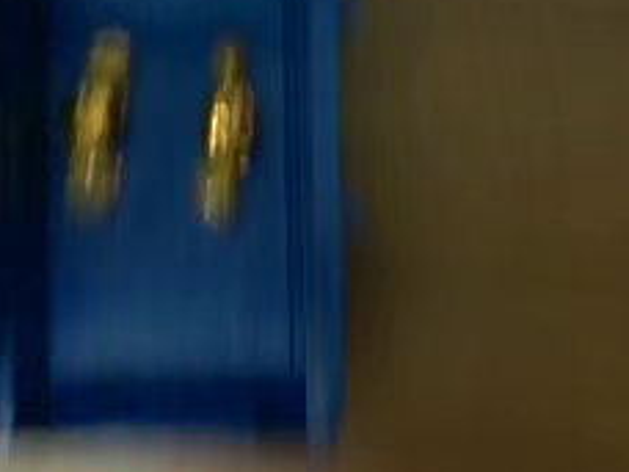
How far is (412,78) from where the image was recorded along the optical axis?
0.316m

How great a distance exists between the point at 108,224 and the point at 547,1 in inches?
6.54

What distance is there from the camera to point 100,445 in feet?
0.931

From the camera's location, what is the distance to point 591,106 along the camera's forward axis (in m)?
0.321

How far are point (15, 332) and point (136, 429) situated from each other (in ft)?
0.144

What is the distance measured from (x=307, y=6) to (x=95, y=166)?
0.096 metres

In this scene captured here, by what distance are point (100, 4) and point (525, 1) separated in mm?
143

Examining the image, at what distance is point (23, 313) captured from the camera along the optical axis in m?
0.252

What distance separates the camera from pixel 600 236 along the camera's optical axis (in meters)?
0.313

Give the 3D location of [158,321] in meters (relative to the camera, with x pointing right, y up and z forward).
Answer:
(-0.051, -0.028, 0.289)

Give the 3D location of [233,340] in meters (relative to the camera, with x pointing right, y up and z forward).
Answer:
(-0.027, -0.034, 0.290)

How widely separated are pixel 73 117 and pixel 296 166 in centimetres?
7.9

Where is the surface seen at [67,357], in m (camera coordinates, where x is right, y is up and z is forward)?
(-0.080, -0.039, 0.284)

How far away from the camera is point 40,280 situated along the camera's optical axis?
27.2cm

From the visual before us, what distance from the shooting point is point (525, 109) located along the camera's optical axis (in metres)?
0.318

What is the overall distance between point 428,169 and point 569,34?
0.220 feet

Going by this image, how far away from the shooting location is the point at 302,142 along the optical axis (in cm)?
25.7

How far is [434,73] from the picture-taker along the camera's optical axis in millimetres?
317
